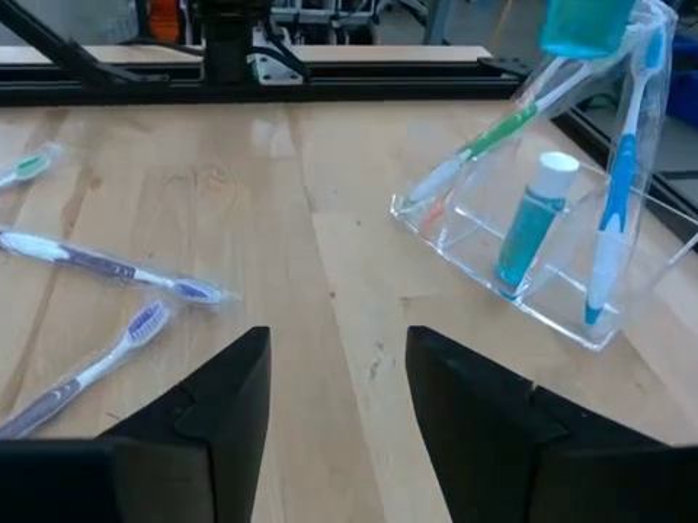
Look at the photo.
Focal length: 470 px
Getting the TCP in line with the blue toothbrush at (647, 63) takes 19.1 centimeters right and 7.0 centimeters up.
Getting the TCP in line with the white cap at (557, 169) takes 14.4 centimeters right and 1.2 centimeters up.
The lateral offset of the teal-blue white-capped tube at (541, 205) from the gripper fingertips is 14.0 centimeters right.
The teal-blue white-capped tube at (541, 205) sits 28.4 centimeters from the camera.
